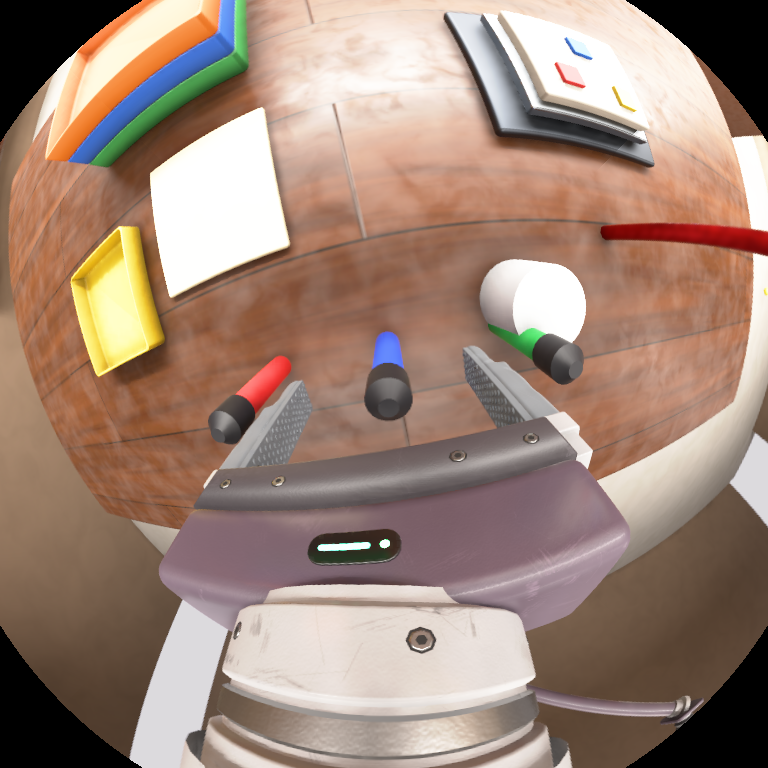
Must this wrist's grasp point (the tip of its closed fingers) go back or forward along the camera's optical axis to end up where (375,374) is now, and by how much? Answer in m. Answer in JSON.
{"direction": "back", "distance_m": 0.047}

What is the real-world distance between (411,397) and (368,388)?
0.070 ft

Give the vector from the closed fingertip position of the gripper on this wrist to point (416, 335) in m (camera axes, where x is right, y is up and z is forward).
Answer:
(0.027, 0.038, 0.043)

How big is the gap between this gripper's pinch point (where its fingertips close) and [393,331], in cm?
6.0

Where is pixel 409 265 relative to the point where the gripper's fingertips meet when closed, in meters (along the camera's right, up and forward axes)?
(0.020, 0.092, 0.020)

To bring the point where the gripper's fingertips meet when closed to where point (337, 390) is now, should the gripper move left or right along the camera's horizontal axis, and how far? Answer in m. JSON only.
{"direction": "left", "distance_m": 0.043}

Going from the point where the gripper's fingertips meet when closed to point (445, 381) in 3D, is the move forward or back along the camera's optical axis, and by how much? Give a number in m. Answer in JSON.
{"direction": "forward", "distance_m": 0.060}

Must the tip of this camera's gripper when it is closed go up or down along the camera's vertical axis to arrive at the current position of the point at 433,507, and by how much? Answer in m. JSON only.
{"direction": "down", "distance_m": 0.029}

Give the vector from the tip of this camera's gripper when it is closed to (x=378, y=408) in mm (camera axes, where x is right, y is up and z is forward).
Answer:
(-3, -14, -59)

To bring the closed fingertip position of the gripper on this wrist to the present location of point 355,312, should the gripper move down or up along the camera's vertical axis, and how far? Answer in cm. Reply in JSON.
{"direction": "up", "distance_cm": 5.7}

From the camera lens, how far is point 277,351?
235 mm

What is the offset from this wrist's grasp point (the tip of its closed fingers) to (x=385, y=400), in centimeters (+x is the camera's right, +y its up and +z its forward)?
(0.1, -1.0, -6.1)

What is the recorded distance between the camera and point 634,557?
233.0cm

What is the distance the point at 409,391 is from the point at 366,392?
0.068 feet

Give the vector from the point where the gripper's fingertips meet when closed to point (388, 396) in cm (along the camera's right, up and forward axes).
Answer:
(0.2, -0.9, -6.0)

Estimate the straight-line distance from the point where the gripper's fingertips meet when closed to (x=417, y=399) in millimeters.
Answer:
77

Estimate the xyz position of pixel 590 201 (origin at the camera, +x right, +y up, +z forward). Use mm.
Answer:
(200, 177, 169)

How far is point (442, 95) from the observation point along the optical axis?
0.138 meters

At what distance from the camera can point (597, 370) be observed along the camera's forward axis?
23.9 cm

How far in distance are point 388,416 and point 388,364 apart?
0.032m
